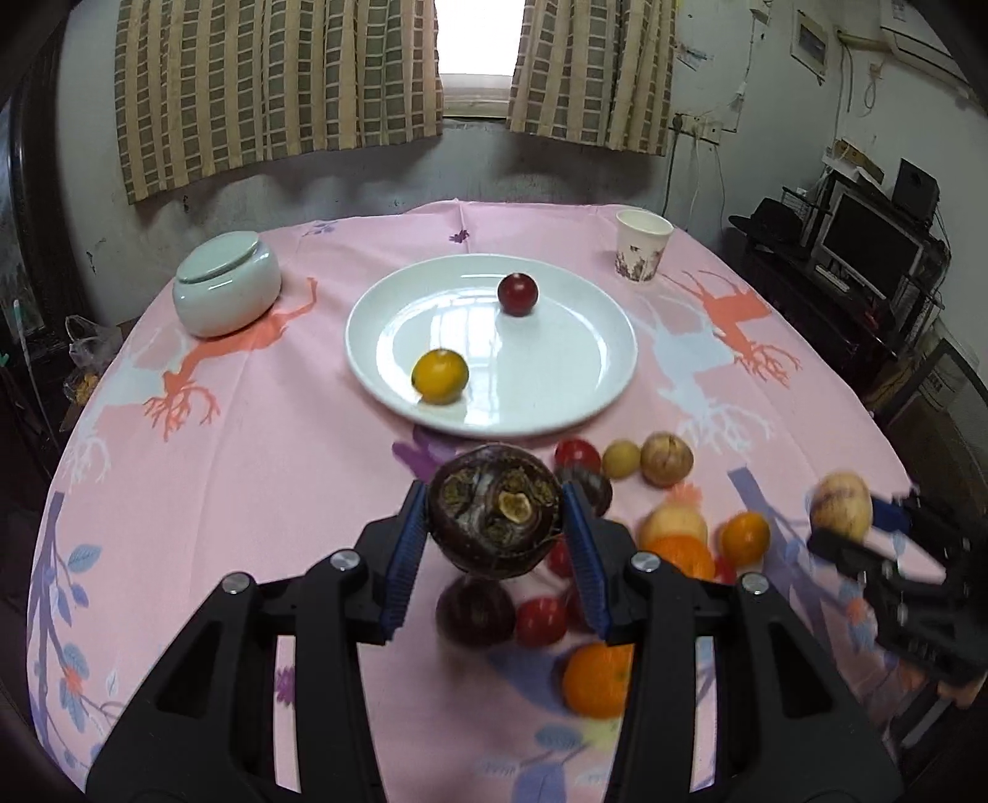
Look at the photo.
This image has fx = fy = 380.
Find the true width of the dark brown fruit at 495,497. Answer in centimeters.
Maybe 3.8 cm.
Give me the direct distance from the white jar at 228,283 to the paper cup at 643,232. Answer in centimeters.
Roughly 45.4 cm.
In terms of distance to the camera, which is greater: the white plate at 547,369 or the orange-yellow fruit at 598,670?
The more distant is the white plate.
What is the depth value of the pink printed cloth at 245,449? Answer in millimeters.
About 244 mm.
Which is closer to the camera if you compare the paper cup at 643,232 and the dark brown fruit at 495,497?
Looks like the dark brown fruit.
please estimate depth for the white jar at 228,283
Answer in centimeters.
Maybe 30.7 cm.
